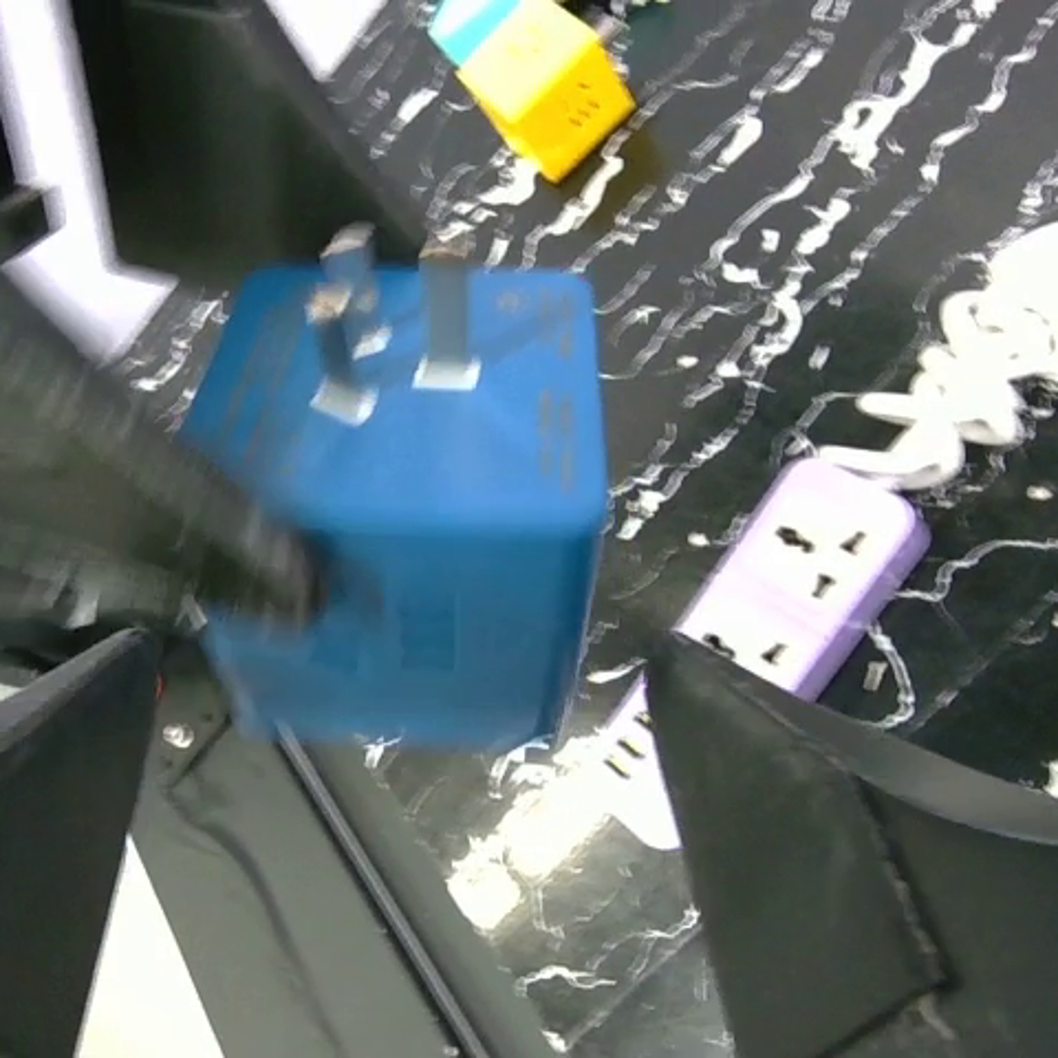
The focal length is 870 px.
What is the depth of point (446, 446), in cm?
11.5
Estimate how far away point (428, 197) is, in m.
0.551
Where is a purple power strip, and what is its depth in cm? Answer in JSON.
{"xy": [829, 545], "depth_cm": 31.5}
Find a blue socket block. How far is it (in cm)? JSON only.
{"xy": [452, 508], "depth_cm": 10.9}
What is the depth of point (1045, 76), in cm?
35.8
